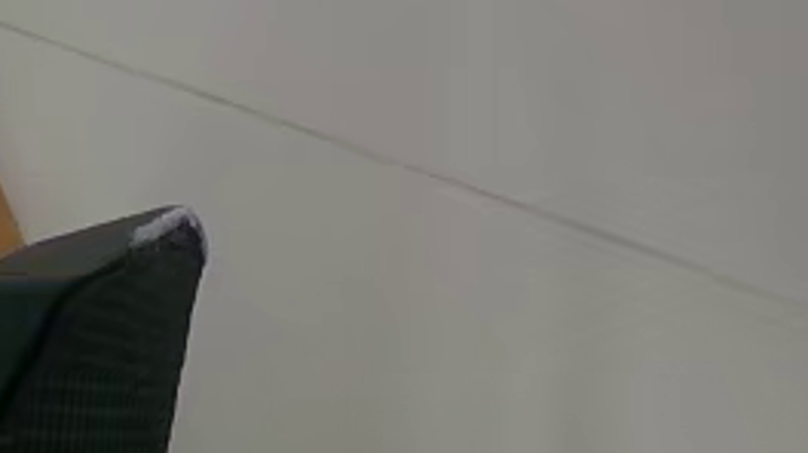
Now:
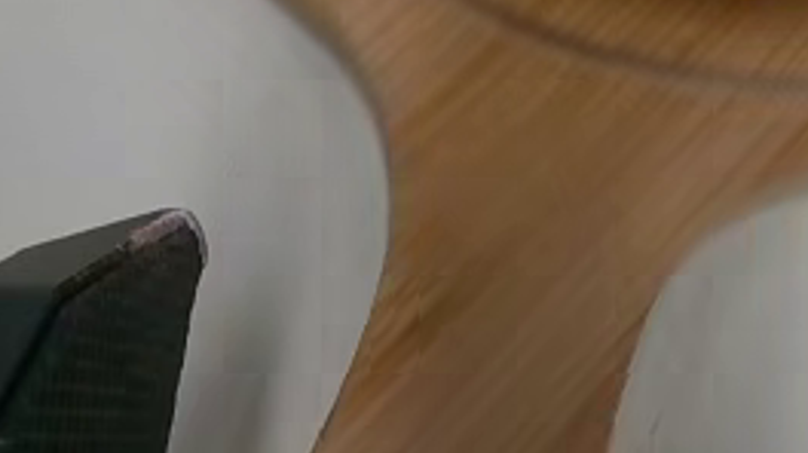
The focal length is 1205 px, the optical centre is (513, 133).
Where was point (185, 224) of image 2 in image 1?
on the gripper
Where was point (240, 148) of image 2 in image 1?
out of view
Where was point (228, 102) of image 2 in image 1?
out of view
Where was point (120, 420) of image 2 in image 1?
on the gripper
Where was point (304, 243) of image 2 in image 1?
out of view
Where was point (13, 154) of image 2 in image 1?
out of view
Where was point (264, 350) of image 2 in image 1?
out of view
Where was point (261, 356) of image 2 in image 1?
out of view
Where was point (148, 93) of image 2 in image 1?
out of view
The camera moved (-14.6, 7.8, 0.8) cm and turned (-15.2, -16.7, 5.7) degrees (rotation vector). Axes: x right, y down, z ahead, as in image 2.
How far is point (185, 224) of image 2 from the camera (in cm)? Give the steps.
Same point in image 1: it moves with the camera, so can't triangulate
Estimated depth: about 10.3 cm
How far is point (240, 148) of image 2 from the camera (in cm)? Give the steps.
Same point in image 1: out of view, so can't triangulate
Estimated depth: about 15.3 cm
